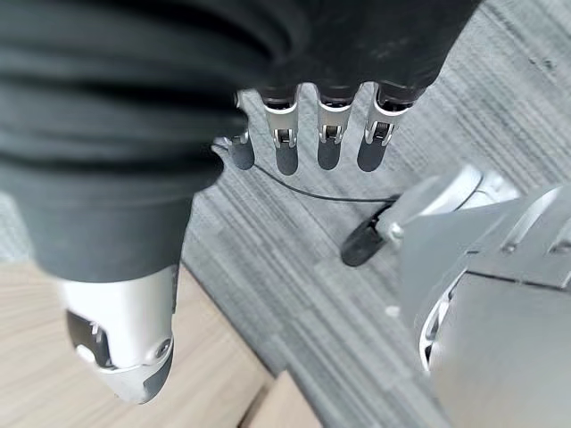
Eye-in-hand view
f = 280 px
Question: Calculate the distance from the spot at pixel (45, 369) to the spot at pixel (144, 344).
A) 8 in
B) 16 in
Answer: B

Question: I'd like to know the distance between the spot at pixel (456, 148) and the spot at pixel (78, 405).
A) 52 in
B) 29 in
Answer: B

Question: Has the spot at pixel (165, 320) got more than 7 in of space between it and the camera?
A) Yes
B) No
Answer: B

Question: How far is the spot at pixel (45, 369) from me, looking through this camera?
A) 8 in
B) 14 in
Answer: B

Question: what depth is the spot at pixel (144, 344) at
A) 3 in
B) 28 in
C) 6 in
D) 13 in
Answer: A

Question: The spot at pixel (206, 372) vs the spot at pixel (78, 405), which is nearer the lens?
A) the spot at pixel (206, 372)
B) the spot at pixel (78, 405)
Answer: B

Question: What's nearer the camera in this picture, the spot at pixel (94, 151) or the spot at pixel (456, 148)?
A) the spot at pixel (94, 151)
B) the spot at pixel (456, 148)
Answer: A

